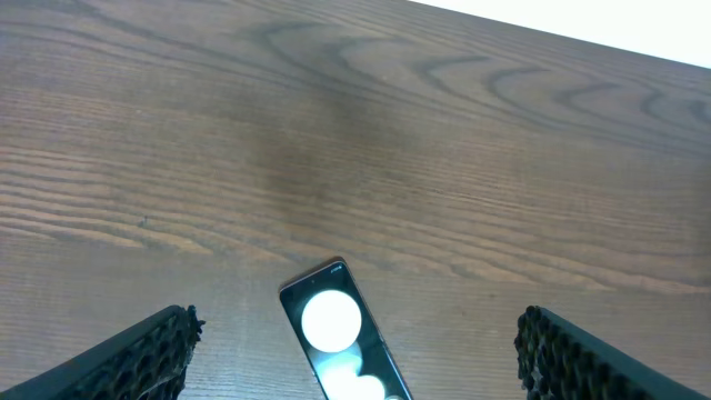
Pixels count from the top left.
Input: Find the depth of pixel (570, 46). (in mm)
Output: Along the camera's viewing axis, pixel (570, 46) is 510 mm out.
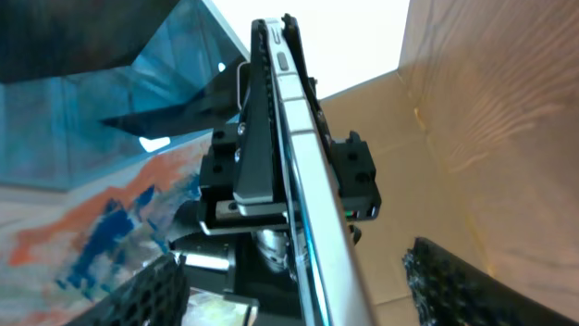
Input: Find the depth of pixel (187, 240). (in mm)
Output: Along the camera's viewing axis, pixel (187, 240) is 234 mm out.
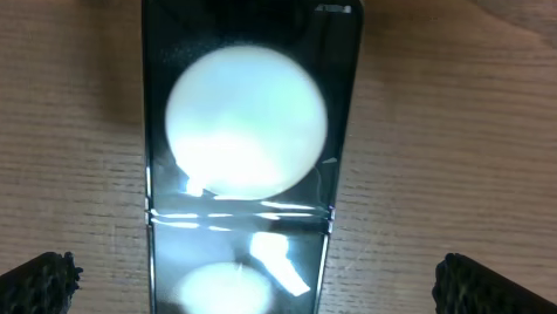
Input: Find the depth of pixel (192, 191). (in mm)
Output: Along the camera's viewing axis, pixel (192, 191) is 138 mm out.
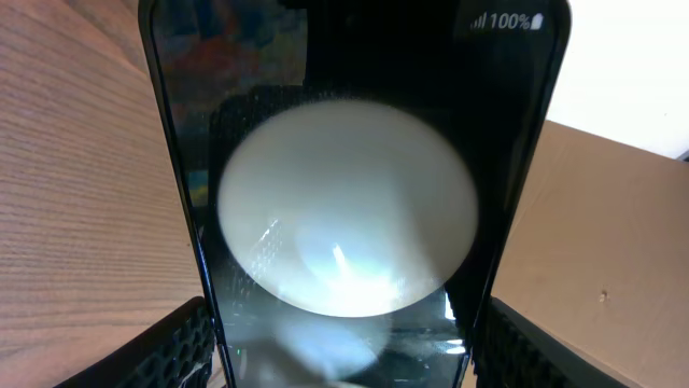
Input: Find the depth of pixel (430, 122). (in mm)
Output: Along the camera's viewing axis, pixel (430, 122) is 67 mm out.
